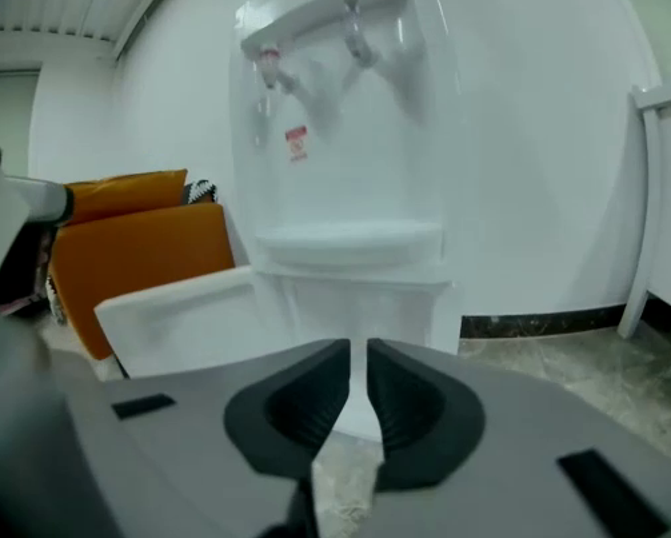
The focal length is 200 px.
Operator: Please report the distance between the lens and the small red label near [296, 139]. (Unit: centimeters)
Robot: 22.7 centimeters
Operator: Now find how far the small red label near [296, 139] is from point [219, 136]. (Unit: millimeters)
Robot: 768 millimeters
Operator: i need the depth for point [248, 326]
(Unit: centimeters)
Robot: 34.7 centimeters
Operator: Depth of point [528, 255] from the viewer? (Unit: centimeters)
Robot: 41.4 centimeters
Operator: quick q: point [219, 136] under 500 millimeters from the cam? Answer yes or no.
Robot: no
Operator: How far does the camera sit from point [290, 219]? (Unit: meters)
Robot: 0.271 meters
